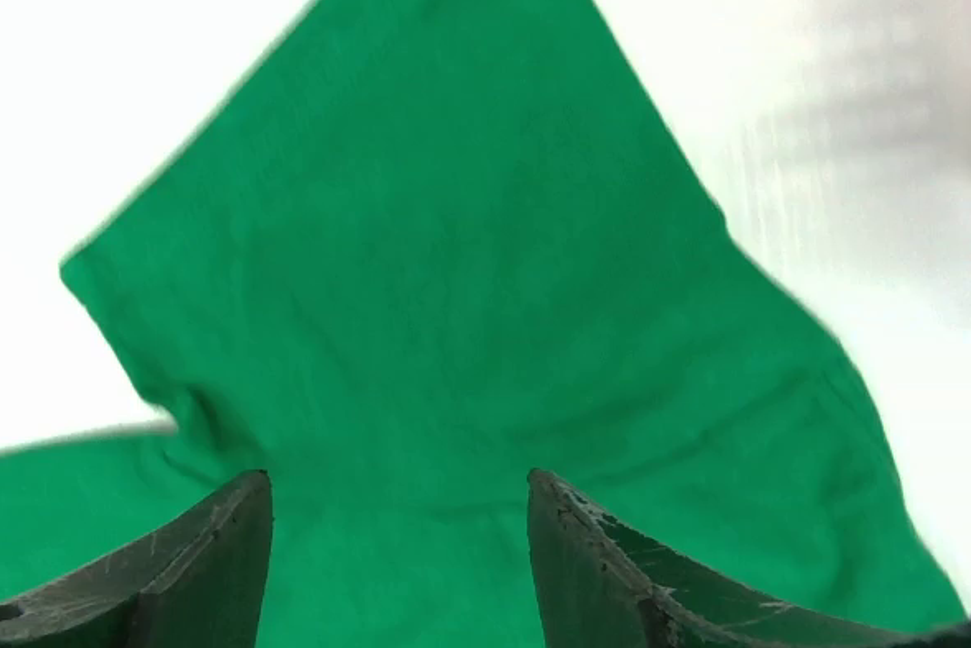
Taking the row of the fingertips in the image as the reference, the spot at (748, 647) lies below it.
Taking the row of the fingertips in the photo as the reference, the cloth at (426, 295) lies above it.
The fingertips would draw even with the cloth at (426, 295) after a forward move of 73 millimeters.
